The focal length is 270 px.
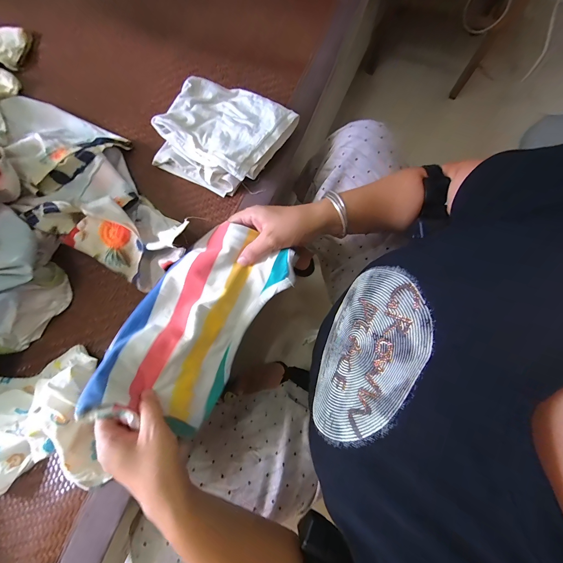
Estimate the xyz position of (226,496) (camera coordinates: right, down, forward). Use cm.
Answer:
(-7.6, 29.7, 37.4)

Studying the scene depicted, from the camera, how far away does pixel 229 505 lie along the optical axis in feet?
0.979

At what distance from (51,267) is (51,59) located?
1.492 ft

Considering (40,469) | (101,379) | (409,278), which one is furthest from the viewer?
(40,469)

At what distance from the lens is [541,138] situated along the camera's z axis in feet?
3.320

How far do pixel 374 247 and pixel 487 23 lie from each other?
1026 millimetres

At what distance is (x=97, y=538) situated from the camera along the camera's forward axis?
1.018 ft

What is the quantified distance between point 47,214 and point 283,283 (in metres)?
0.336

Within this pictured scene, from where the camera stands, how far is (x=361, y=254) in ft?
1.553

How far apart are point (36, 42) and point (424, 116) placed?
1.627 metres

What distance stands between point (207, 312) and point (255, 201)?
0.653 ft

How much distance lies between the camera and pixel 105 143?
430 millimetres

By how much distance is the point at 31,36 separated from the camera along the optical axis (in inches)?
20.83

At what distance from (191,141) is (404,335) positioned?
15.85 inches

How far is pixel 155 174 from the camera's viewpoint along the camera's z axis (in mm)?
468

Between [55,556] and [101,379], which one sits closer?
[101,379]

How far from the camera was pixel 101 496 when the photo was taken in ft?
1.054

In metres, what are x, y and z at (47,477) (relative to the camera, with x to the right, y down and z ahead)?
(-0.297, 0.248, 0.343)

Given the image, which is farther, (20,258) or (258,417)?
(258,417)

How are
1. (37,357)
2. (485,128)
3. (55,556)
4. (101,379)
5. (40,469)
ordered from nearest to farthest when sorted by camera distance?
(101,379) < (55,556) < (40,469) < (37,357) < (485,128)

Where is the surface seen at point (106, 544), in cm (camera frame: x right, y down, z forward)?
(-20.2, 30.4, 31.3)

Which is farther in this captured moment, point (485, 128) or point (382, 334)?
point (485, 128)

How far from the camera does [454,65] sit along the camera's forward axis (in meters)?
1.136
